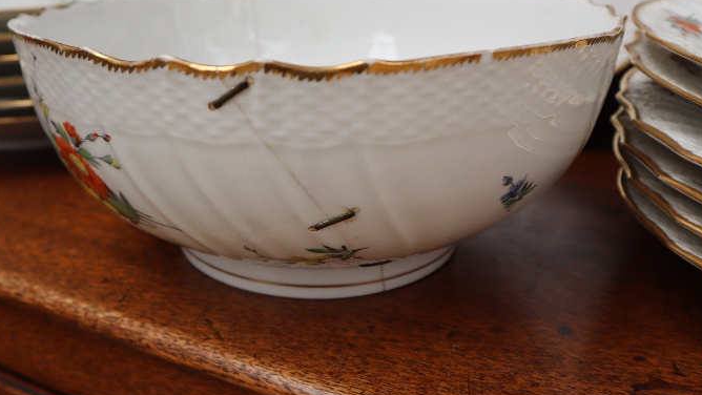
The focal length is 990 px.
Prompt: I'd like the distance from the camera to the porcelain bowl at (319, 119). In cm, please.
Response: approximately 32.1 cm

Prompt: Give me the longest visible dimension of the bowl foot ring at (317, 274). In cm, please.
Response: approximately 10.1 cm

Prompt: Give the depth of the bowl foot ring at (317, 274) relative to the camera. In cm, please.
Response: approximately 38.5 cm

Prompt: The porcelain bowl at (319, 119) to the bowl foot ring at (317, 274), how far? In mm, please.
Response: approximately 87 mm

